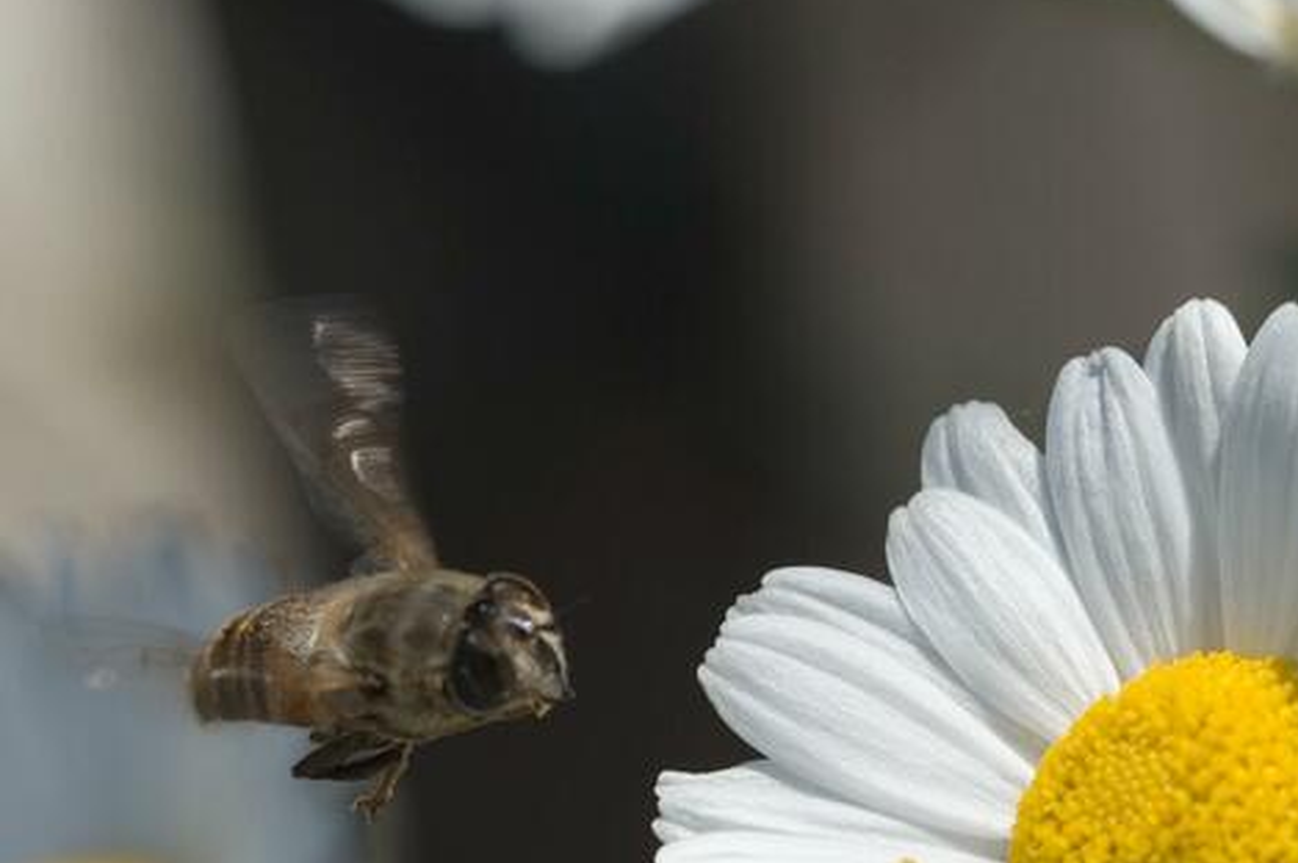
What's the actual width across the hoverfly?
Side to side, the width of the hoverfly is about 1.2 centimeters.
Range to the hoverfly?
The hoverfly appears at a camera distance of 17.4 centimeters.
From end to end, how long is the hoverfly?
At full length, the hoverfly measures close to 1.8 centimeters.
